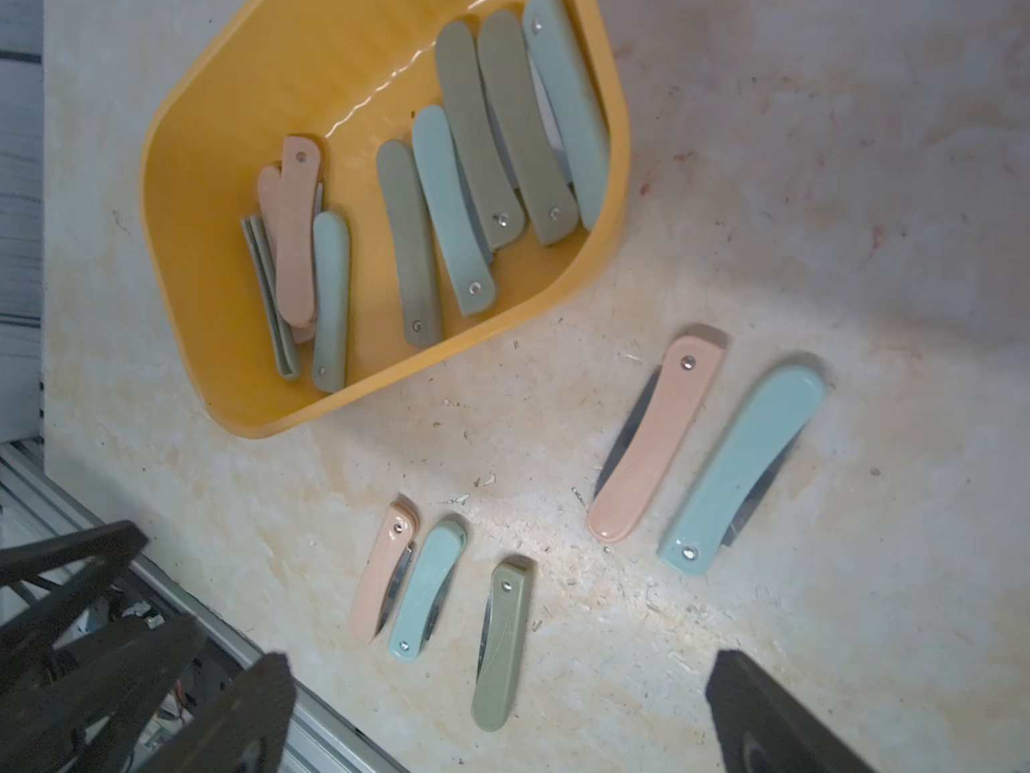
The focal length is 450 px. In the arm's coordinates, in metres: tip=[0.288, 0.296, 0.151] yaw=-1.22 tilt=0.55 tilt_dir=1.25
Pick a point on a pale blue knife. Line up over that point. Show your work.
Pale blue knife: pixel (736, 478)
Spot straight below the gripper: (627, 484)
Gap right in the image ≈ 0.045 m
Gap up in the image ≈ 0.008 m
Image right, in the arm's axes = (cos(yaw), sin(yaw)) = (cos(-1.22), sin(-1.22)) = (0.344, -0.939)
Image up, in the arm's axes = (-sin(yaw), cos(yaw)) = (0.939, 0.344)
Move = gap right · image right + gap up · image up = 0.045 · (0.344, -0.939) + 0.008 · (0.939, 0.344) = (0.023, -0.040) m
New position = tip + move = (0.288, 0.296) + (0.023, -0.040) = (0.311, 0.256) m
Distance to move = √(0.023² + (-0.040)²) = 0.046 m
Lined up to begin with (within 0.02 m)? 0.046 ≥ 0.02, so no
